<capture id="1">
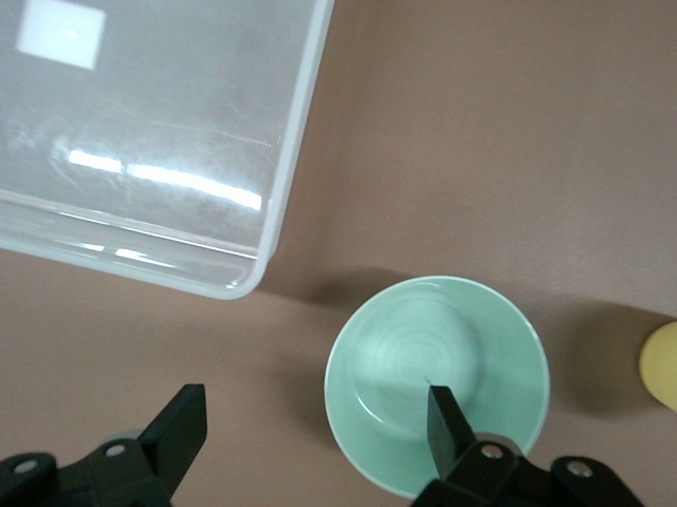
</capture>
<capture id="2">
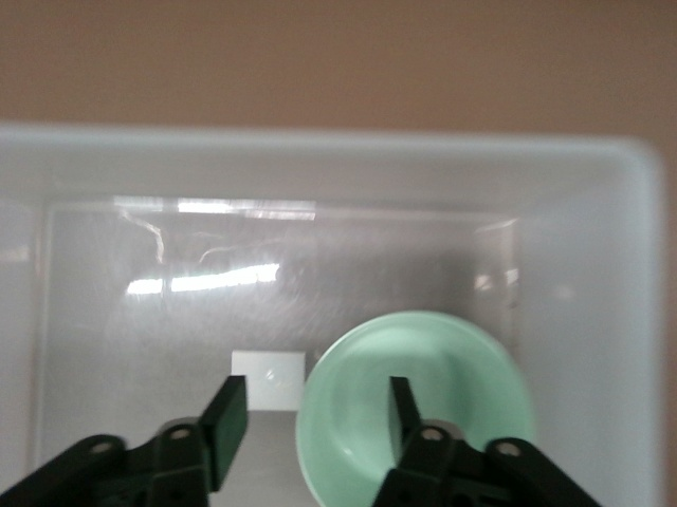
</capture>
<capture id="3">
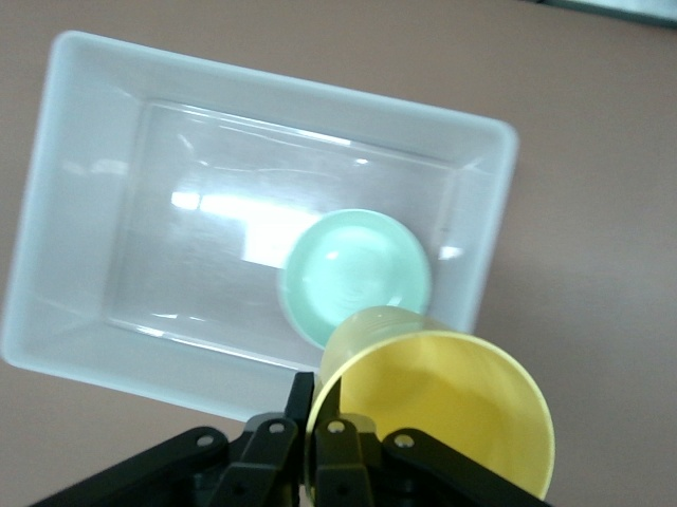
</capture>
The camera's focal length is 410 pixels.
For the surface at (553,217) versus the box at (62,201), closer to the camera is the box at (62,201).
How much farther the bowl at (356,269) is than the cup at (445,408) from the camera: 0.189m.
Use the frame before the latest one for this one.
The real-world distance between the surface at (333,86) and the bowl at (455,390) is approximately 0.208m.
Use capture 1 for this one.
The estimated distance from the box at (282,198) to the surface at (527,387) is 0.175m.
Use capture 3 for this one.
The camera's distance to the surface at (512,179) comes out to 0.369m.
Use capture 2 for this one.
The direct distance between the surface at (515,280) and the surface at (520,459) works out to 0.173m.
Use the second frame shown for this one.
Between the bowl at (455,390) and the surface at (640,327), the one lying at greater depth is the bowl at (455,390).
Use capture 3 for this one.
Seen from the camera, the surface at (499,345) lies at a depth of 0.377m.
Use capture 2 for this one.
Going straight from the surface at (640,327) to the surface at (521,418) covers 0.079m.
